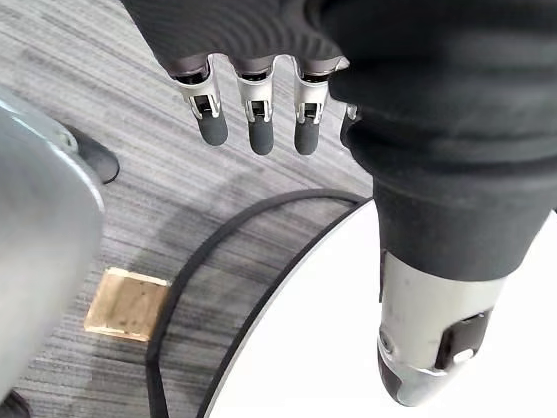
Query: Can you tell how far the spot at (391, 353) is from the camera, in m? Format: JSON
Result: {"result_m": 0.092}
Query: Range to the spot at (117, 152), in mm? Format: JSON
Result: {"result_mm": 514}
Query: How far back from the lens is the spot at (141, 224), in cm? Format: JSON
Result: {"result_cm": 51.8}
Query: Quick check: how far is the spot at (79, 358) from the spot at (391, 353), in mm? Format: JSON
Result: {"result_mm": 542}
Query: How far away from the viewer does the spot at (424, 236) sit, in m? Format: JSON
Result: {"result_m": 0.067}
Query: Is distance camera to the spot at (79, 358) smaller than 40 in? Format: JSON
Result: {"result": true}
